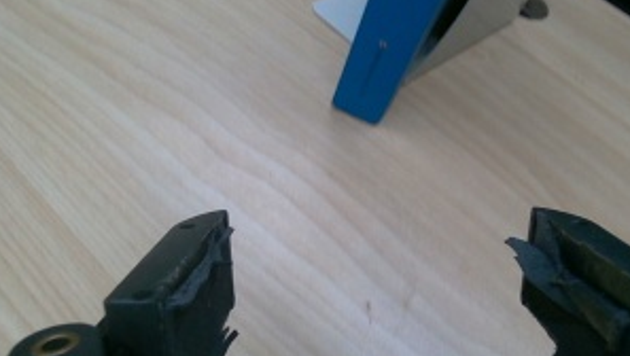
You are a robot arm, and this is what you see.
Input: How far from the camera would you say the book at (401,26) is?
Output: around 0.205 metres
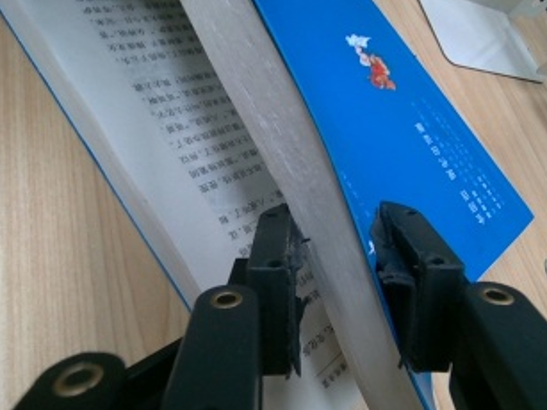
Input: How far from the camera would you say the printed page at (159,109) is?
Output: around 0.152 metres
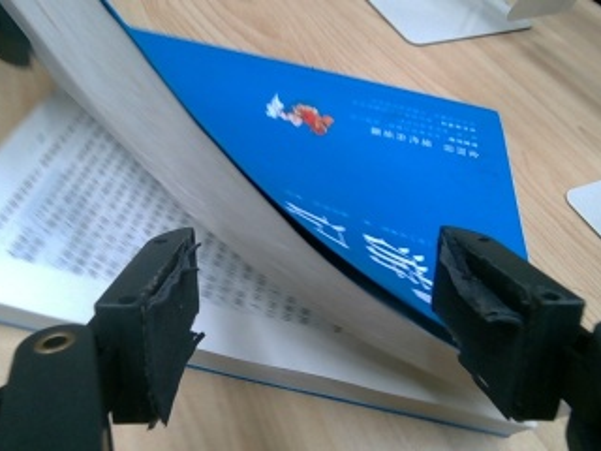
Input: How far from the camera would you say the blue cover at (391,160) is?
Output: around 0.196 metres
